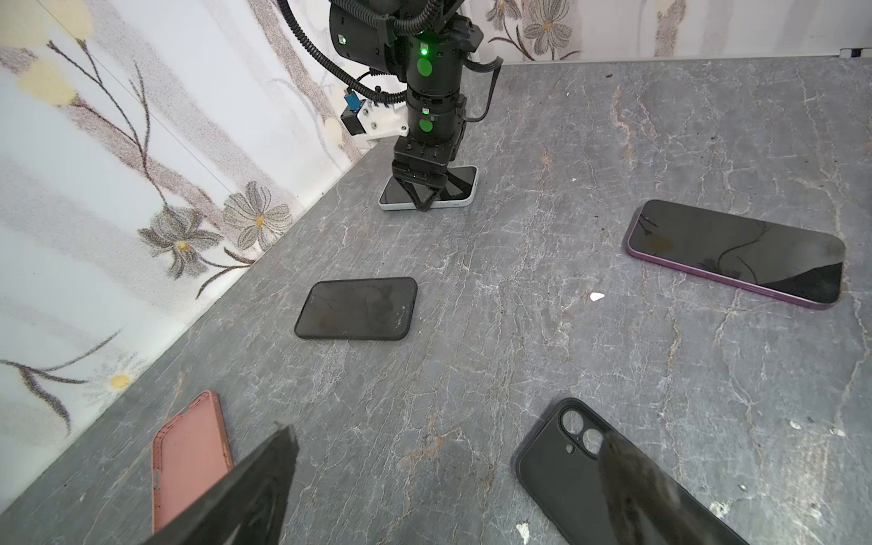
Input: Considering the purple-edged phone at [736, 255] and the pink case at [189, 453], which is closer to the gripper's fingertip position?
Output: the purple-edged phone
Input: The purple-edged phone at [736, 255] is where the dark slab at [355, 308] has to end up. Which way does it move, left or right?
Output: right
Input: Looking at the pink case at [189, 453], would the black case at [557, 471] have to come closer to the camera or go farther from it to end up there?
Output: farther
